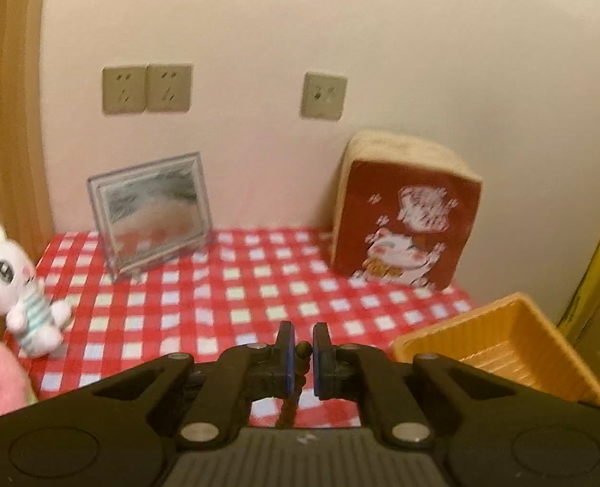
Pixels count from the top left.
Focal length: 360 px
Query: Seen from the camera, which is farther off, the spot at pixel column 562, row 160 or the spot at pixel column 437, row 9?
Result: Farther: the spot at pixel column 562, row 160
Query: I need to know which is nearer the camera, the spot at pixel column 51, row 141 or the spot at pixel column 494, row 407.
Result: That's the spot at pixel column 494, row 407.
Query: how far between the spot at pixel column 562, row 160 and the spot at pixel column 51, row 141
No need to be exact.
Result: It comes to 139 centimeters.
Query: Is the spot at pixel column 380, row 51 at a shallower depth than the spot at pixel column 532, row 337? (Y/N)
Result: N
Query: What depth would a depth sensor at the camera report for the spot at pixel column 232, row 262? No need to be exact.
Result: Approximately 66 centimeters.
